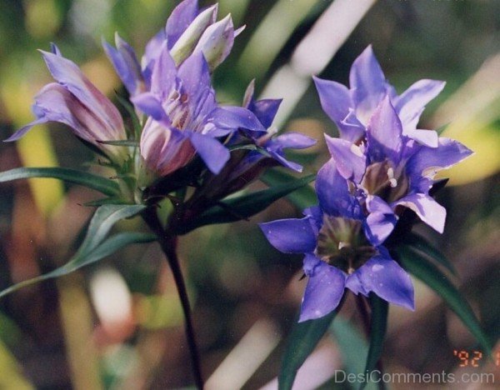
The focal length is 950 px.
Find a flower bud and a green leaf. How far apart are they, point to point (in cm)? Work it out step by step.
Flower bud: at (192, 35), depth ~ 28.0 cm
Green leaf: at (244, 205), depth ~ 30.2 cm
Gap in the image plane ~ 5.2 cm
Depth gap = 30.2 - 28.0 = 2.2 cm
Distance = sqrt(gap in the image plane**2 + depth gap**2) = sqrt(5.2**2 + 2.2**2) = 5.6 cm
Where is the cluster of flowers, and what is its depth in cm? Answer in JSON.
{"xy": [366, 189], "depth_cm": 28.8}
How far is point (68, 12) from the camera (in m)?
0.442
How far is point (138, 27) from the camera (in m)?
0.443
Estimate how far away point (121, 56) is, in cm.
29.5
